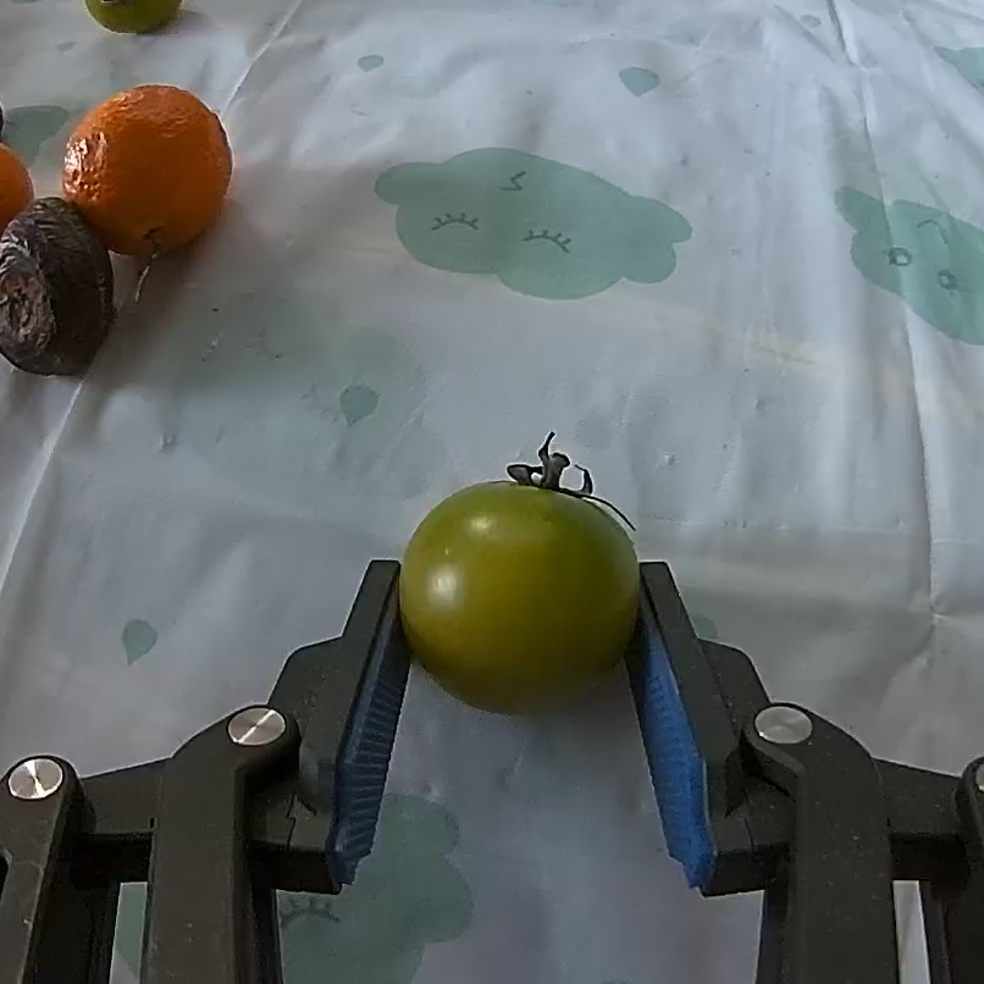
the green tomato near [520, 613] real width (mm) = 36
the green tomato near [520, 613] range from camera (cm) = 9.7
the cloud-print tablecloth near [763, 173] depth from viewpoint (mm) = 181
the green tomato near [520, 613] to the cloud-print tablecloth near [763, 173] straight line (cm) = 13.6
